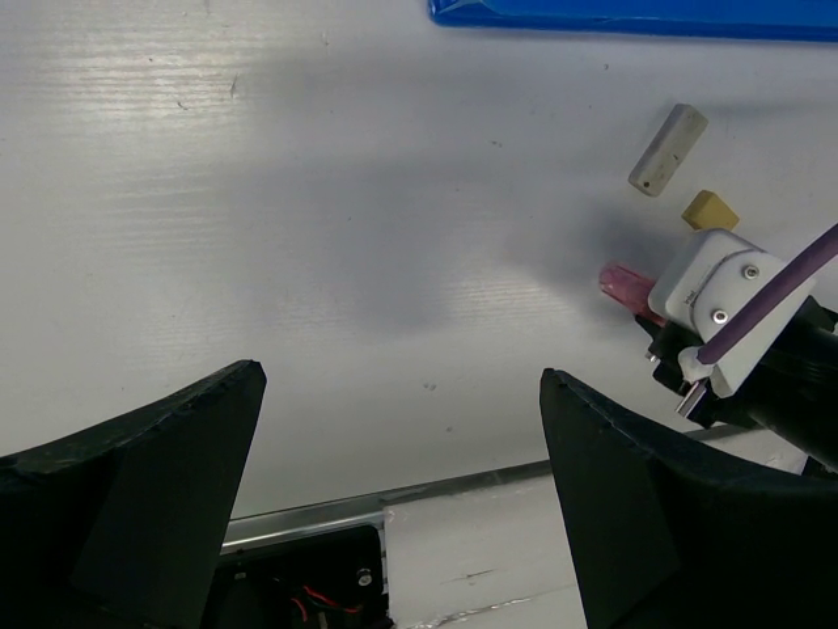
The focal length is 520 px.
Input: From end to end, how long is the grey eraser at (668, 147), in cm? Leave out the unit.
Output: 5.8
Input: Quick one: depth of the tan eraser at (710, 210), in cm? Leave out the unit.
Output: 33.8
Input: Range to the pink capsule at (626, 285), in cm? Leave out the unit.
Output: 34.6
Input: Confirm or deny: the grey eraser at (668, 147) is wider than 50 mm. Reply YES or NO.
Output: NO
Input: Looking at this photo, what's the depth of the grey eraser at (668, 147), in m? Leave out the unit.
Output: 0.312
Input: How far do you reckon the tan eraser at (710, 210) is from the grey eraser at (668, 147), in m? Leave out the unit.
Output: 0.058
